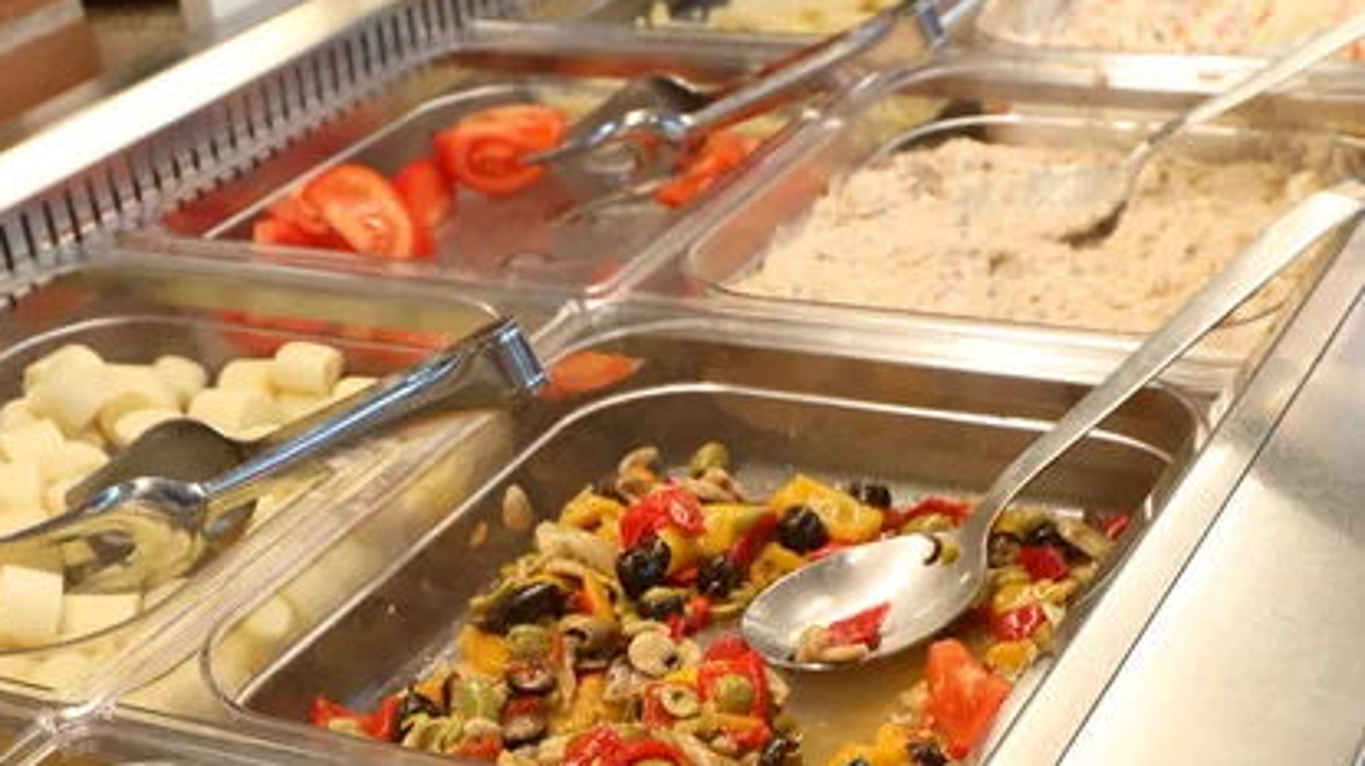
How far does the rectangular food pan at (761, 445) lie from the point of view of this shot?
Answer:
Somewhere near 42.9 inches.
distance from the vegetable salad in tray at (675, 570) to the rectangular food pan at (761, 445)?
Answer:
I get 3.4 inches.
